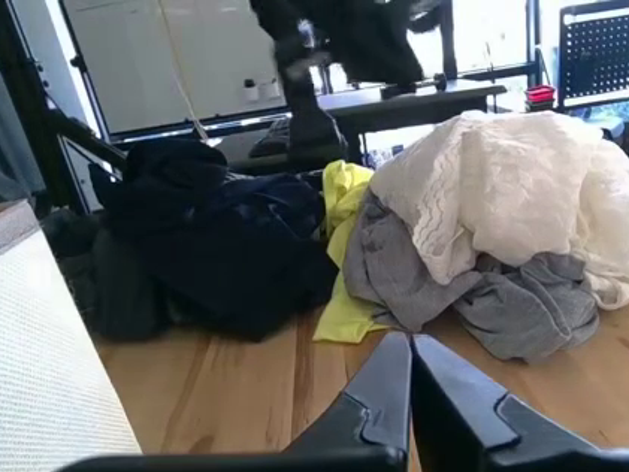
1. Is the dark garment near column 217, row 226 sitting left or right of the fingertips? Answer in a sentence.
To reach the dark garment near column 217, row 226, the hand has to go left.
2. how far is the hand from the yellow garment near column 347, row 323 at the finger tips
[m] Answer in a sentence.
The distance separating the yellow garment near column 347, row 323 from the fingertips is 0.366 meters.
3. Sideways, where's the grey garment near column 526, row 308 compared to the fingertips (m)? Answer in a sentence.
Centering the tool tip on the grey garment near column 526, row 308 calls for a sideways translation of 0.125 meters right.
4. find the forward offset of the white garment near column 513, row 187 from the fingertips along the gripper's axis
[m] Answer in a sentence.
Along the tool axis, the white garment near column 513, row 187 sits beyond the tool tip by 0.318 meters.
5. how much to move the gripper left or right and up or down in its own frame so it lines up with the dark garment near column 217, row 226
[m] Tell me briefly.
Shift 0.166 meters left and 0.077 meters down.
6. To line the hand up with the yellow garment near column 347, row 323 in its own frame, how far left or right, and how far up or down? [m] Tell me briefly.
The gripper should go 0.031 meters left and 0.158 meters down.
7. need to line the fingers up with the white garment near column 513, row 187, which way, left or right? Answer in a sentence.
Relative to the gripper, the white garment near column 513, row 187 is on the right.
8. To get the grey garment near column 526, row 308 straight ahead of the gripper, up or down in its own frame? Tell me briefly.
The gripper should go down.
